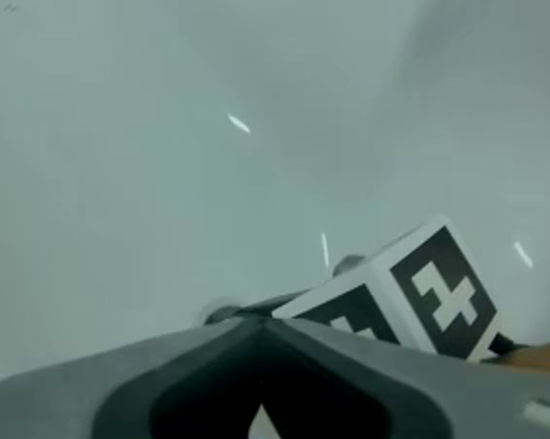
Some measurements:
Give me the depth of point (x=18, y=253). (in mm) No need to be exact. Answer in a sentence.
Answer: The distance between the camera and point (x=18, y=253) comes out to 238 millimetres.
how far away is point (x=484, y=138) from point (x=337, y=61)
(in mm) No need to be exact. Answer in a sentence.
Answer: The actual distance between point (x=337, y=61) and point (x=484, y=138) is close to 197 millimetres.
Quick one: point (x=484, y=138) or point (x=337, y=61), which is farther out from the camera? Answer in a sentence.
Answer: When point (x=337, y=61) and point (x=484, y=138) are compared by camera distance, the farther is point (x=337, y=61).
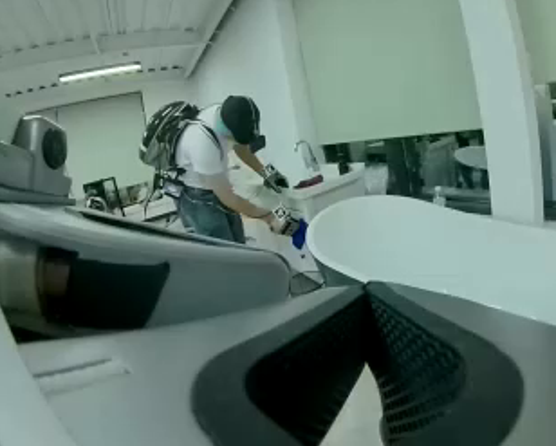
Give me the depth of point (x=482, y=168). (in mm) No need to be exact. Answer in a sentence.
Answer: The distance between the camera and point (x=482, y=168) comes out to 1531 millimetres.
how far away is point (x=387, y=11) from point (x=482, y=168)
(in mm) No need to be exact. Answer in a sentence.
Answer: The actual distance between point (x=482, y=168) and point (x=387, y=11) is close to 1286 millimetres.
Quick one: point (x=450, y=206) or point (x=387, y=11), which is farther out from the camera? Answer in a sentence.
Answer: When point (x=387, y=11) and point (x=450, y=206) are compared by camera distance, the farther is point (x=450, y=206).
